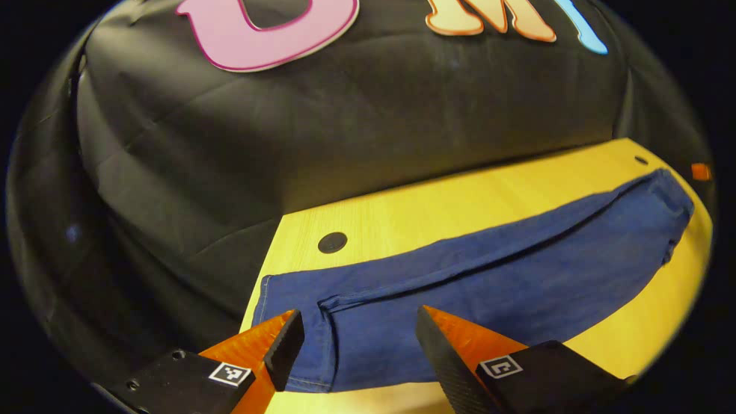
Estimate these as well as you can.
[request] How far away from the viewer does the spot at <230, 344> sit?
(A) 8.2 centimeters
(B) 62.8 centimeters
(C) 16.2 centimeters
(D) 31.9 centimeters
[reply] A
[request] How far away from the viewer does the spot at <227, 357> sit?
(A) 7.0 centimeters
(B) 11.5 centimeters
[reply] A
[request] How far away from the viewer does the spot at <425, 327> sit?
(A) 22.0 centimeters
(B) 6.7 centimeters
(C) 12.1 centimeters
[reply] C
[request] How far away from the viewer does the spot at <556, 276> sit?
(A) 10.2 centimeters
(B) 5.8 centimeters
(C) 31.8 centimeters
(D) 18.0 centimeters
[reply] D
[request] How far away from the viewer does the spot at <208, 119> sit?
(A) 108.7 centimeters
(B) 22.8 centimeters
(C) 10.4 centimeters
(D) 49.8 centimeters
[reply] B
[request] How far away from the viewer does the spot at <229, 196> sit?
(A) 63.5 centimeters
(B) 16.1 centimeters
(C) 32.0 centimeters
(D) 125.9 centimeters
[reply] C
